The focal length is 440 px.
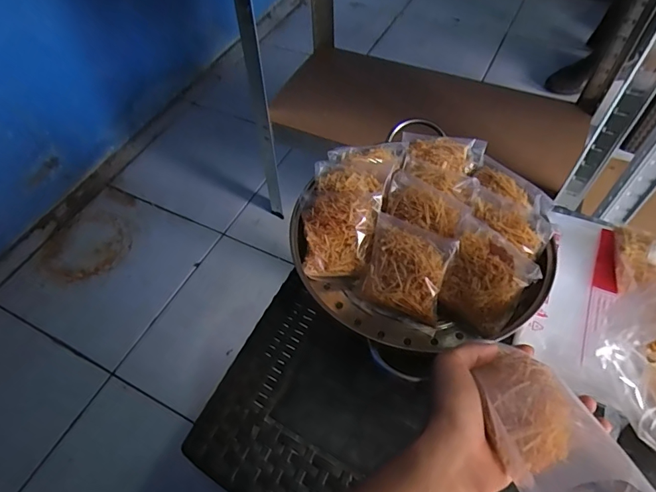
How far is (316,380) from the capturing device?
1.414 ft

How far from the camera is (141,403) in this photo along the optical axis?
0.86 metres

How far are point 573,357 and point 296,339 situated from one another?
26.4 centimetres

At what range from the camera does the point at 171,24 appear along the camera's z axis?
1352 mm

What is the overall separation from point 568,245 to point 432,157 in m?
0.18

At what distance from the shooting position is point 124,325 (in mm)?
983

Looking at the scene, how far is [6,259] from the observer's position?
3.361ft

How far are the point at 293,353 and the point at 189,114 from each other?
106.4 cm

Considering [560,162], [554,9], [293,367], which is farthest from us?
[554,9]

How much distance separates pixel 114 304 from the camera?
98.6 cm

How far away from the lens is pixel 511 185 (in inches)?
19.28

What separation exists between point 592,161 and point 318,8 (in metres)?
0.62

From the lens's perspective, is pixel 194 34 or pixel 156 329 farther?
pixel 194 34

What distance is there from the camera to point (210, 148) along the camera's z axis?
1.27 metres

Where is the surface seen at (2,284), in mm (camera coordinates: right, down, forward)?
(-760, 91, 1001)

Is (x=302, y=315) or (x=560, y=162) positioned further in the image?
(x=560, y=162)

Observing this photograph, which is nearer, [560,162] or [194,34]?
[560,162]

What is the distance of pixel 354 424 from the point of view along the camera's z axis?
408 mm

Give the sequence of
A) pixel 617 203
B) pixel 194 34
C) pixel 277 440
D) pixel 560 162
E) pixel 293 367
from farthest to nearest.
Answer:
pixel 194 34 → pixel 560 162 → pixel 617 203 → pixel 293 367 → pixel 277 440

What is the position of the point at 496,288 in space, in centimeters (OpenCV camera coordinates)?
(16.0, 4.1, 42.5)

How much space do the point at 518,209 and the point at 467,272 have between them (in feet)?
0.33

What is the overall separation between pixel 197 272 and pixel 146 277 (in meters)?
0.13

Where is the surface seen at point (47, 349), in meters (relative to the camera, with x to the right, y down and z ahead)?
(-0.618, 0.227, 0.947)
